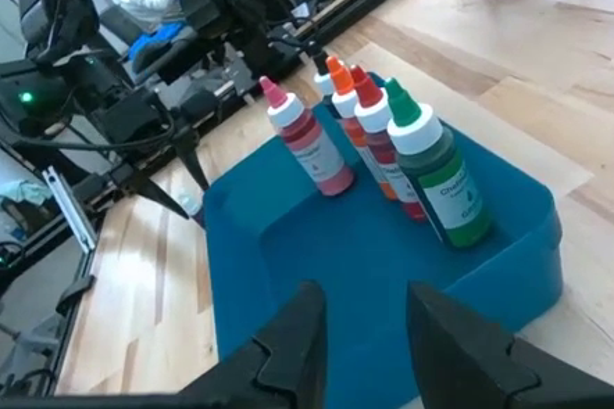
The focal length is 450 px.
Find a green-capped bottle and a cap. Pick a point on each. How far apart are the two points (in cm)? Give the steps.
Green-capped bottle: at (428, 154), depth ≈ 24.2 cm
Cap: at (413, 126), depth ≈ 23.8 cm
Offset across the image ≈ 1.7 cm
Depth offset = 24.2 - 23.8 = 0.4 cm
Distance = √(offset across the image² + depth offset²) = √(1.7² + 0.4²) = 1.7 cm
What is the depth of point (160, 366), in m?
0.389
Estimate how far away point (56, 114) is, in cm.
45.1
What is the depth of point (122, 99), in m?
0.446
